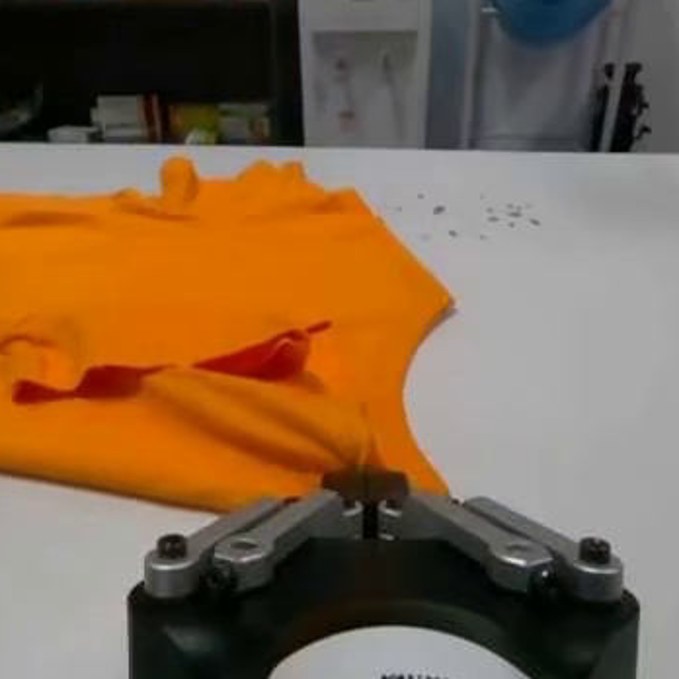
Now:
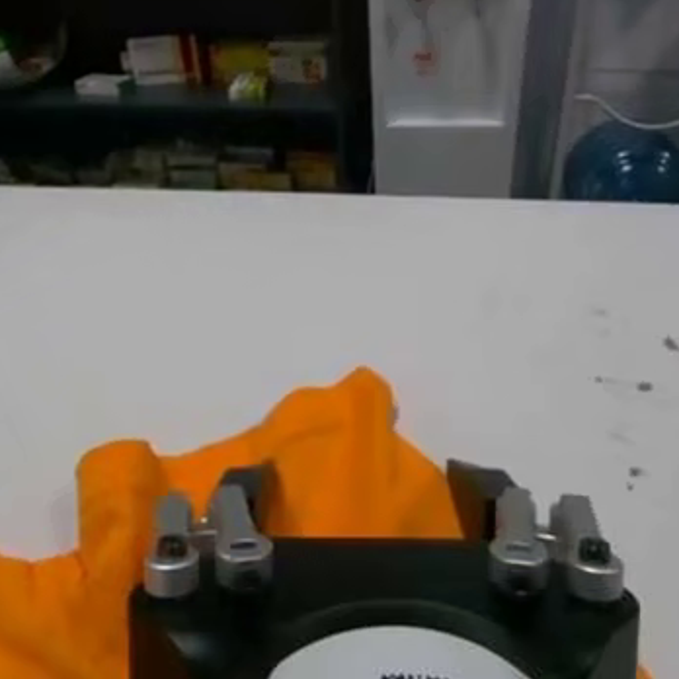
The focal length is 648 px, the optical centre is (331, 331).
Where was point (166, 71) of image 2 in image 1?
[131, 124]
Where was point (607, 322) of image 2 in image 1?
[390, 191]
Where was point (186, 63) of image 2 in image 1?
[148, 118]
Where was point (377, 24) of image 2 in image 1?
[307, 88]
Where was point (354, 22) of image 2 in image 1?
[292, 90]
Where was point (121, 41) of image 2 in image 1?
[93, 99]
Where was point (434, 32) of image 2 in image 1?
[353, 96]
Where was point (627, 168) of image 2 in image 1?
hidden
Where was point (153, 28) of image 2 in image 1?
[120, 90]
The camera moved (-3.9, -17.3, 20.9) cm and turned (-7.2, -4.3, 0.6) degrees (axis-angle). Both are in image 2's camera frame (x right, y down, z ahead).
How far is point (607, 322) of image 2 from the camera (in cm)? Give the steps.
Match in image 1: (390, 191)
Lens distortion: small
Without the rotation = (390, 191) rotated by (7.2, 4.3, -0.6) degrees = (441, 100)
Disparity in y = 100 - 322 = -222 px
Pixels from centre = 100 - 331 = -231 px
Depth = (focal length · move down - pixels from centre · move ahead) / disparity = (648 · (-17.3) - (-231) · 20.9) / (-222) = (-11210.4 - (-4827.9)) / (-222) = -6382.5 / (-222) = 28.8 cm
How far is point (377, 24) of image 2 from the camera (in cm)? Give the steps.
Match in image 1: (307, 88)
Lens distortion: small
Without the rotation = (307, 88) rotated by (7.2, 4.3, -0.6) degrees = (353, -10)
Disparity in y = -10 - 24 = -34 px
Pixels from centre = -10 - 331 = -341 px
Depth = (focal length · move down - pixels from centre · move ahead) / disparity = (648 · (-17.3) - (-341) · 20.9) / (-34) = (-11210.4 - (-7126.9)) / (-34) = -4083.5 / (-34) = 120.1 cm
